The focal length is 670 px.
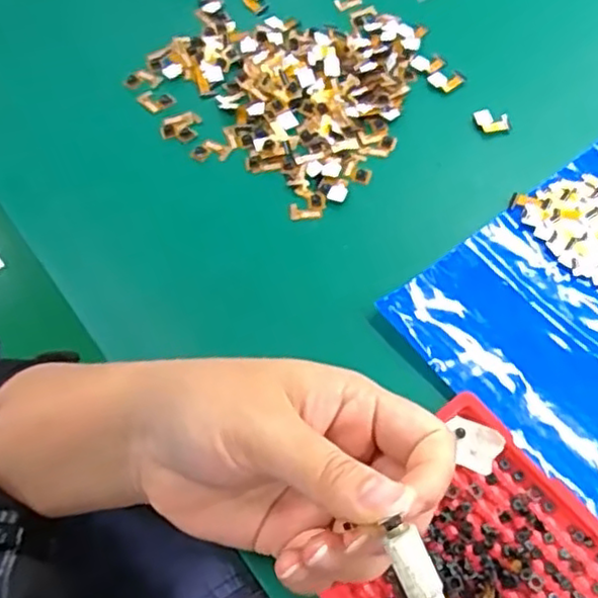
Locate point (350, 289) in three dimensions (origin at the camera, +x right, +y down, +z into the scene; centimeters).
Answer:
(2.5, -0.4, 31.5)

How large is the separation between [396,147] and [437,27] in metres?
0.094

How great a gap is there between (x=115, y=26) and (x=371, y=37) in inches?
5.94

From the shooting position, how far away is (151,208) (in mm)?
355

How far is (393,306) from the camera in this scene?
0.310 m

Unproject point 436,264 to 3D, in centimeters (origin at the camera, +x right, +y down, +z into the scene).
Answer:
(6.7, -1.7, 32.1)

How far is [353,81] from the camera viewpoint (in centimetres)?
37.6

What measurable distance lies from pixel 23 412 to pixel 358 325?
0.140 metres

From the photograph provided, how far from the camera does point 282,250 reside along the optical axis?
0.329 meters

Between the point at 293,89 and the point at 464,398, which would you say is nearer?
the point at 464,398

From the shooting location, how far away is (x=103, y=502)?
26.7cm

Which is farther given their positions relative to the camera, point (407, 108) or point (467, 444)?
point (407, 108)

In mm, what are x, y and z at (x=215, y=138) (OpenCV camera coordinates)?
(-43, -85, 369)

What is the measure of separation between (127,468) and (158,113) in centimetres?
20.6

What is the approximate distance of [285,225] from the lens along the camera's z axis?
0.338m

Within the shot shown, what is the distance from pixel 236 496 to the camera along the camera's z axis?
9.38 inches

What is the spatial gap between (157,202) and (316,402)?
0.561 ft

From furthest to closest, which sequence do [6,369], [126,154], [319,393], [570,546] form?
[126,154]
[6,369]
[570,546]
[319,393]

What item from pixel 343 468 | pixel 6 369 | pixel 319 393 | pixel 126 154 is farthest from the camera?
pixel 126 154

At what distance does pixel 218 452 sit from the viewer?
0.701ft

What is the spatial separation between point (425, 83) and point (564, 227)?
118mm

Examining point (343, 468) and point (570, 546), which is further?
point (570, 546)

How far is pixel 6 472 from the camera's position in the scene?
0.858 feet
